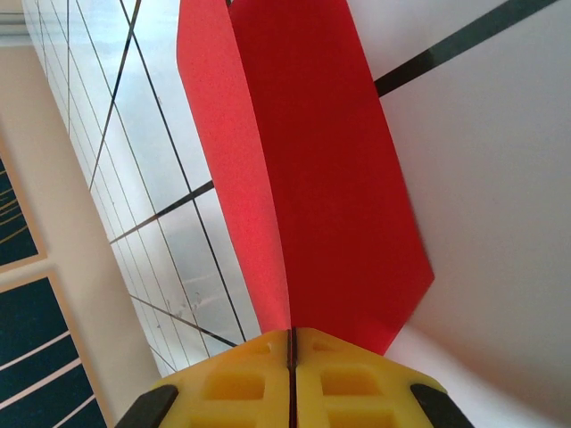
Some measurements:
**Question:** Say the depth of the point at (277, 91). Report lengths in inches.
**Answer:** 3 inches

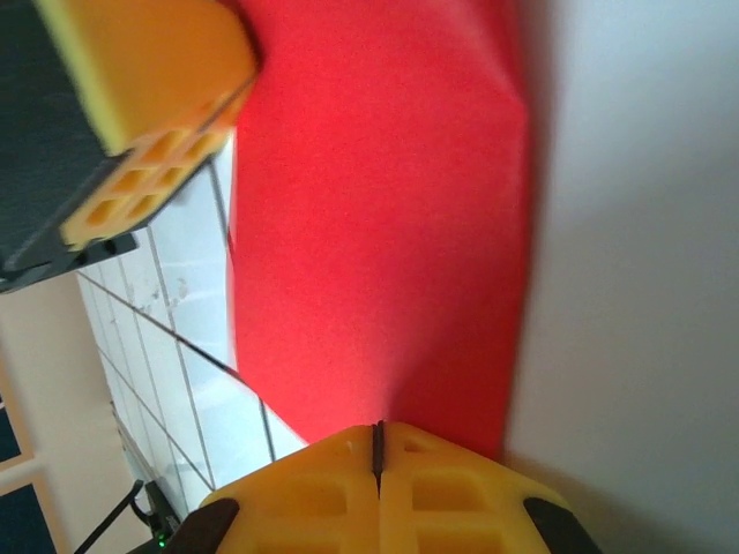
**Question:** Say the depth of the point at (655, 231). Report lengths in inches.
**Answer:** 2 inches

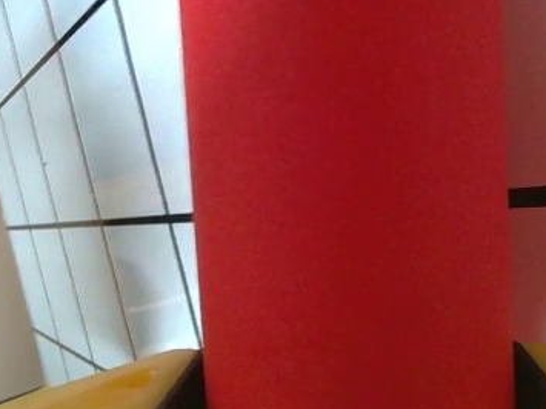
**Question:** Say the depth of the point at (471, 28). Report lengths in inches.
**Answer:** 3 inches

